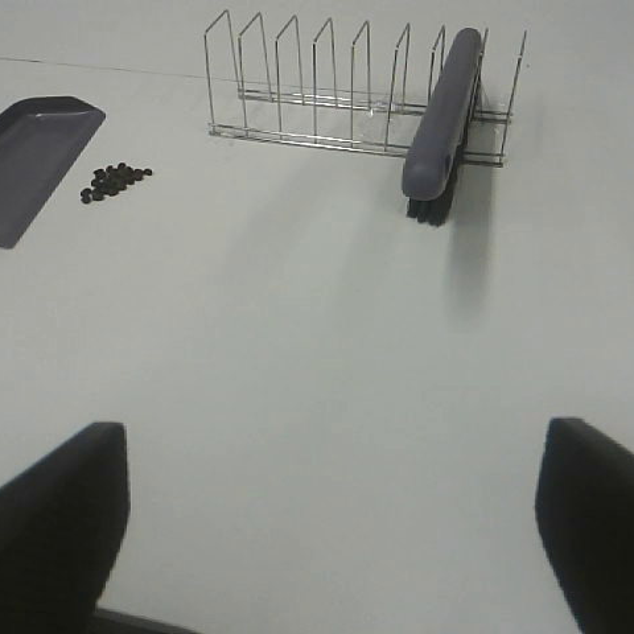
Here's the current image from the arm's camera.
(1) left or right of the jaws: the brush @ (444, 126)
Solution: Right.
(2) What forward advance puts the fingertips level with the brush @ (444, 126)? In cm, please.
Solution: Roughly 38.6 cm.
